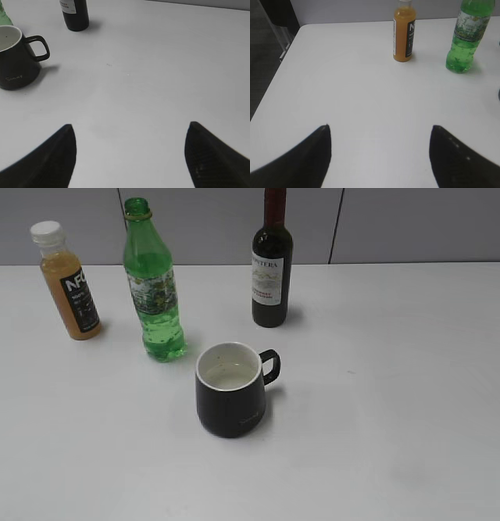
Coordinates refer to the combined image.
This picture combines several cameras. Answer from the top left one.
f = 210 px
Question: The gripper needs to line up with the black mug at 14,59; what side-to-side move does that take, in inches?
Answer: Left 7.6 inches

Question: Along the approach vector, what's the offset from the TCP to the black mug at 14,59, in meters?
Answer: 0.262 meters

